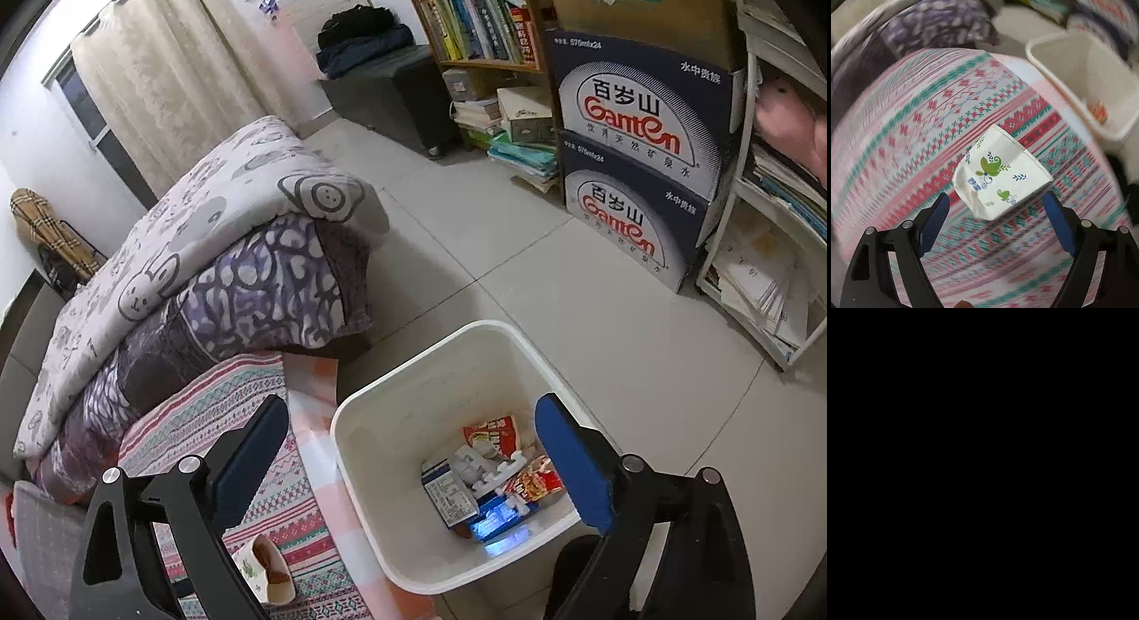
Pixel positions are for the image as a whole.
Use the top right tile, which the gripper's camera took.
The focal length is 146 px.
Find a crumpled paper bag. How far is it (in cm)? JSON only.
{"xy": [1000, 175], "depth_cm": 13.8}
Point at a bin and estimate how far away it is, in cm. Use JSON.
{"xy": [1094, 79], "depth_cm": 29.4}
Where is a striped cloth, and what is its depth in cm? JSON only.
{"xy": [910, 132], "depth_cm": 18.4}
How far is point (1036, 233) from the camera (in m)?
0.15
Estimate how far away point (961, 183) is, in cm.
14.3
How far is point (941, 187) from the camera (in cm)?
16.8
